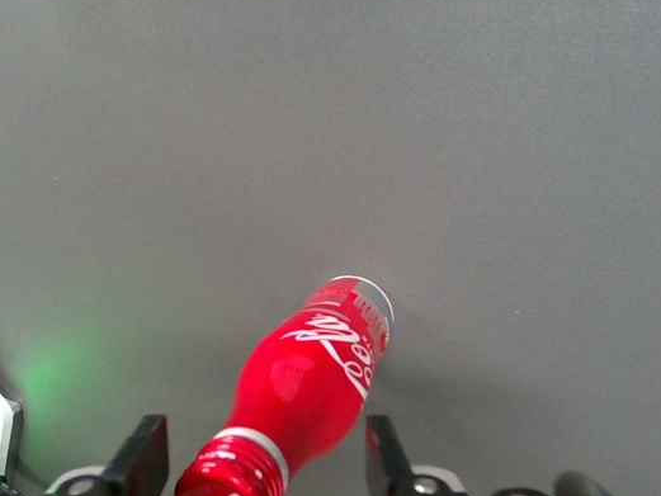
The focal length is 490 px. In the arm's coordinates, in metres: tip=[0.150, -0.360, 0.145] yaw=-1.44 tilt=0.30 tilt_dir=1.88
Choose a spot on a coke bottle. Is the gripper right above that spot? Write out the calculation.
Coke bottle: pixel (305, 406)
Where the gripper would land: (259, 435)
Error right in the image ≈ 0.012 m
Error up in the image ≈ 0.006 m
Image right, in the arm's axes = (cos(yaw), sin(yaw)) = (cos(-1.44), sin(-1.44)) = (0.130, -0.991)
Image up, in the arm's axes = (-sin(yaw), cos(yaw)) = (0.991, 0.130)
Move = error right × image right + error up × image up = 0.012 × (0.130, -0.991) + 0.006 × (0.991, 0.130) = (0.008, -0.011) m
Target = tip + move = (0.150, -0.360) + (0.008, -0.011) = (0.158, -0.371) m
Distance to move = √(0.008² + (-0.011)²) = 0.014 m
Lined up (within 0.02 m)? 0.014 < 0.02, so yes
